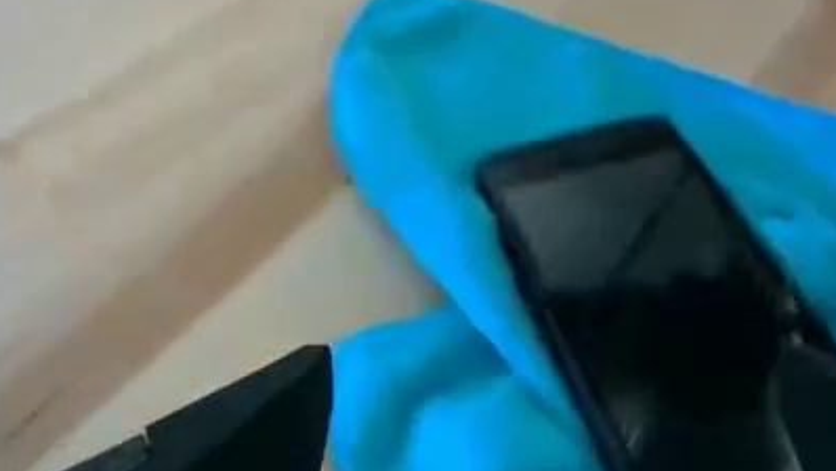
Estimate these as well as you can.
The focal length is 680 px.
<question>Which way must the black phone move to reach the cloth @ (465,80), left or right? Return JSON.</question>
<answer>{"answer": "left"}</answer>
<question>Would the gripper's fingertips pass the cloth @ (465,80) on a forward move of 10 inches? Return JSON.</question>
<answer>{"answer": true}</answer>
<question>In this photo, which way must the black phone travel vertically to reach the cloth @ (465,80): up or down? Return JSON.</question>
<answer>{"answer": "up"}</answer>
